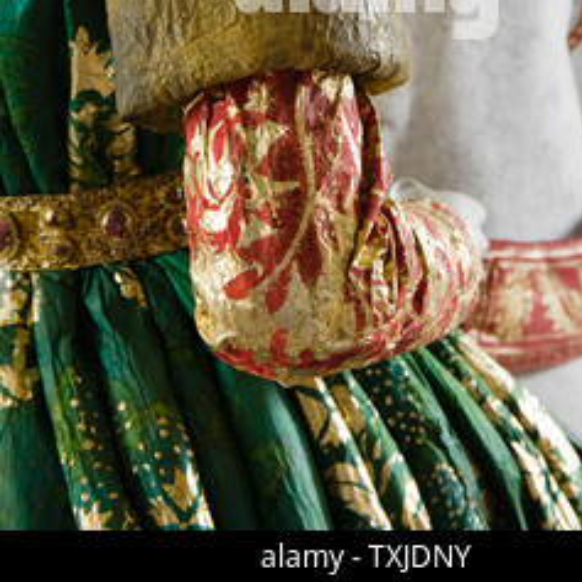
The gold paper cuff near [209, 20] is at a depth of 1.42m.
The camera sees the white paper horse near [529, 65] at a depth of 2.37m.
